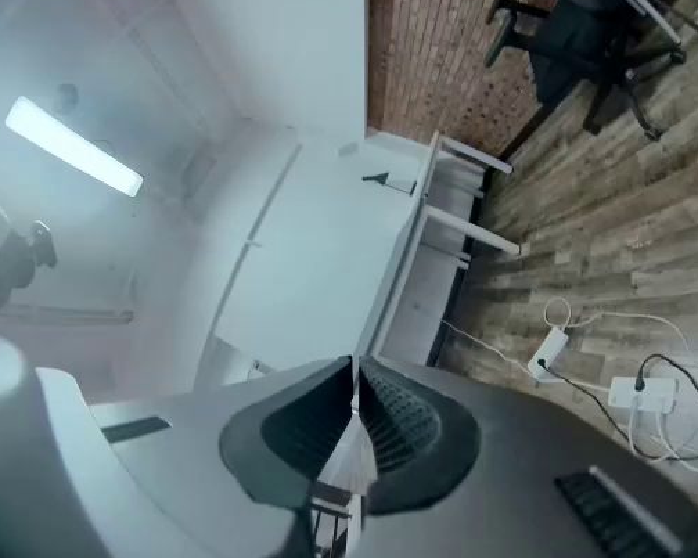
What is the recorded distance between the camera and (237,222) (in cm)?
183.5

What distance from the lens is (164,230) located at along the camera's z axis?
1802 mm

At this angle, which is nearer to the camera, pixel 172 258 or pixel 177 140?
pixel 177 140

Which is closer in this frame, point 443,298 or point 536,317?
point 536,317

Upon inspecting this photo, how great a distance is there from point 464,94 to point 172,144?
99.33 inches

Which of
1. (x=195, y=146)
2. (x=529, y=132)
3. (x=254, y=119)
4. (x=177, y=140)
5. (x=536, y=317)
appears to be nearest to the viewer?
(x=536, y=317)

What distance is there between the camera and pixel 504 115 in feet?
3.287

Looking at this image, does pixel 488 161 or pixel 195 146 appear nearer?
pixel 488 161

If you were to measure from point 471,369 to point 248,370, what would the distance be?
1.823 metres

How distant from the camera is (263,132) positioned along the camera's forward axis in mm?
1896

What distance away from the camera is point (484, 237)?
1.085 m

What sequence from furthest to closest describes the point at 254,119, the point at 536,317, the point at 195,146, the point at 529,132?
the point at 254,119, the point at 195,146, the point at 529,132, the point at 536,317

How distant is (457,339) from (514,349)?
628mm

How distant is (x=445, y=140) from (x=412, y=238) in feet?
3.058

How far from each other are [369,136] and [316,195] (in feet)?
2.580

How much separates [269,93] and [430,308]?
2479 millimetres

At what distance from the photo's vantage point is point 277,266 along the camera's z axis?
6.030ft

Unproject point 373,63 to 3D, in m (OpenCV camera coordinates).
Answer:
(0.160, -1.521, 1.024)

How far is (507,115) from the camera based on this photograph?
3.242 ft

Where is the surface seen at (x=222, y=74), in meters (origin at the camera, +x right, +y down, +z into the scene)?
(-1.263, -1.915, 1.278)

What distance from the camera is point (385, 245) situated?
70.69 inches

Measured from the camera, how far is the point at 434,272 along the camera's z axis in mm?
1737

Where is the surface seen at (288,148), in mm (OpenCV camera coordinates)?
(-636, -1323, 1864)
